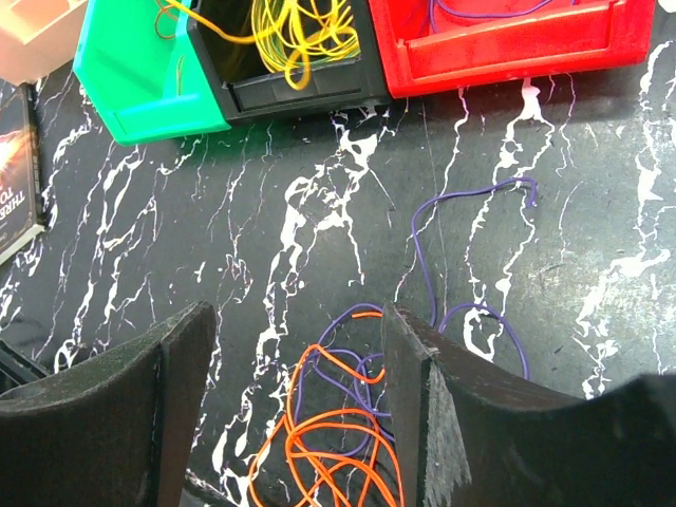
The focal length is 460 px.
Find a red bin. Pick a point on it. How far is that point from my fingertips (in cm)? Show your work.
Where the fingertips would meet: at (294, 312), depth ≈ 14.9 cm
Red bin: at (577, 36), depth ≈ 20.6 cm
Forward = object depth − fingertip depth = 20.6 − 14.9 = 5.7 cm
Right of the fingertips ≈ 12.5 cm
Down from the fingertips ≈ -11.8 cm
Distance = √(forward² + right² + down²) = √(5.7² + 12.5² + (-11.8)²) = 18.1 cm
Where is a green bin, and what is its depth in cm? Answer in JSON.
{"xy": [132, 68], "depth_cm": 38.0}
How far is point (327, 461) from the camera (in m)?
0.263
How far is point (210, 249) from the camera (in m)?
0.345
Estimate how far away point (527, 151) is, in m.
0.244
